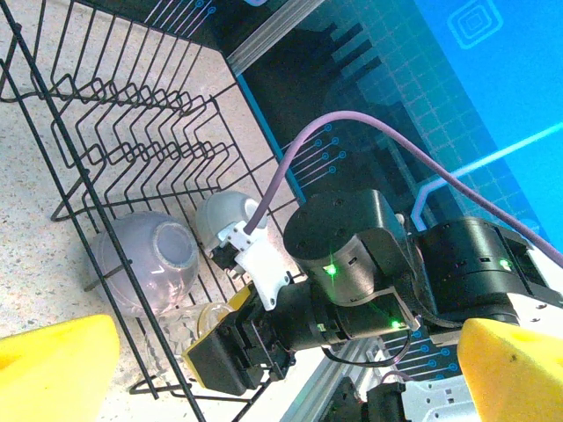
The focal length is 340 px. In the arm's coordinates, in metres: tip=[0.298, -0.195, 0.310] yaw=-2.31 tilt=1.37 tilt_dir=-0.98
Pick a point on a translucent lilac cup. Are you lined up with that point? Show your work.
Translucent lilac cup: at (145, 259)
Where the gripper would land if it went straight down: below the picture
Error right in the picture ≈ 0.043 m
Error up in the picture ≈ 0.150 m
Picture right, in the arm's axes = (cos(yaw), sin(yaw)) = (cos(-2.31), sin(-2.31)) = (-0.674, -0.739)
Picture up, in the arm's axes = (-sin(yaw), cos(yaw)) = (0.739, -0.674)
Move = error right × picture right + error up × picture up = 0.043 × (-0.674, -0.739) + 0.150 × (0.739, -0.674) = (0.082, -0.133) m
New position = tip + move = (0.298, -0.195) + (0.082, -0.133) = (0.380, -0.328) m
Length of the move = √(0.082² + (-0.133)²) = 0.156 m
Lined up (within 0.02 m)? 0.156 ≥ 0.02, so no
